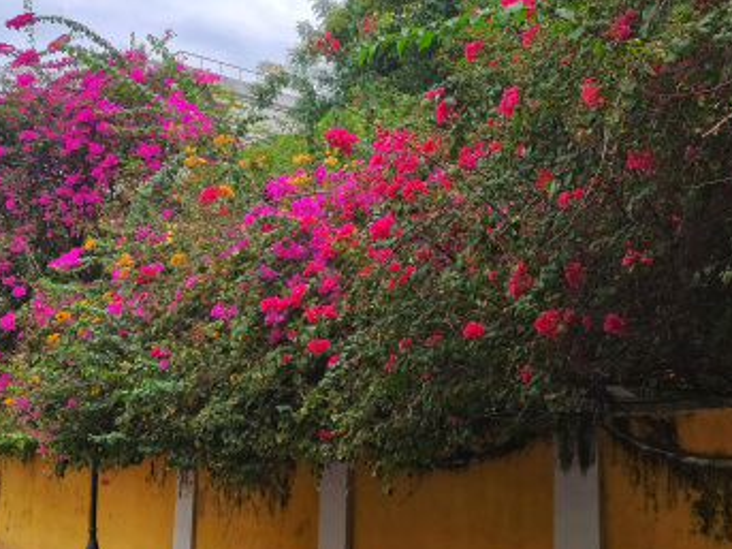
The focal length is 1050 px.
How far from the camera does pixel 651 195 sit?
506cm

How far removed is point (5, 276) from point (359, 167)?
939cm

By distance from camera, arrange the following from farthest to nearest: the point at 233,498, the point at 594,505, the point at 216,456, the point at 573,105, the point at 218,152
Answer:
the point at 218,152 → the point at 233,498 → the point at 216,456 → the point at 594,505 → the point at 573,105

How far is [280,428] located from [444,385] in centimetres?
214

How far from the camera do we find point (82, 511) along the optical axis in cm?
1545

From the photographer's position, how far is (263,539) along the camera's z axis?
11392 mm

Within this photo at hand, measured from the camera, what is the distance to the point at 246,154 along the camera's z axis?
581 inches

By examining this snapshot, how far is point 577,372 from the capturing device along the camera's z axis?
6764mm

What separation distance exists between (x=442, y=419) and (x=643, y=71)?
3673mm

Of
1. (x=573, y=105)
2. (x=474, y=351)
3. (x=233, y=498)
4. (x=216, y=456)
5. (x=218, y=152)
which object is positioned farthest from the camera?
(x=218, y=152)

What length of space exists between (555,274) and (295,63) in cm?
1712

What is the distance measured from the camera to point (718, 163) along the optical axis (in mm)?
4654

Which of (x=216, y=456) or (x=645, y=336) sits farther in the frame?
(x=216, y=456)

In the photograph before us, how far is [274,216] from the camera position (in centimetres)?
875

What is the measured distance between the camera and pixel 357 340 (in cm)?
690

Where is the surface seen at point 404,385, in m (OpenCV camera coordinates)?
(0.25, 0.71, 6.75)

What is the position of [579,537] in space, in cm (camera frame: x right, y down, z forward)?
(156, 192, 771)

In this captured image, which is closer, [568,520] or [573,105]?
[573,105]

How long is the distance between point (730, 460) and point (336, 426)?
2622 millimetres

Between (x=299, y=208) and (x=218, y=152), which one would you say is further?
(x=218, y=152)

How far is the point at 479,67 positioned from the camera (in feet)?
19.8

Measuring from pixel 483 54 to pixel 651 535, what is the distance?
139 inches

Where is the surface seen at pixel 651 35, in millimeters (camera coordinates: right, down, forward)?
(1272, -1064, 4647)
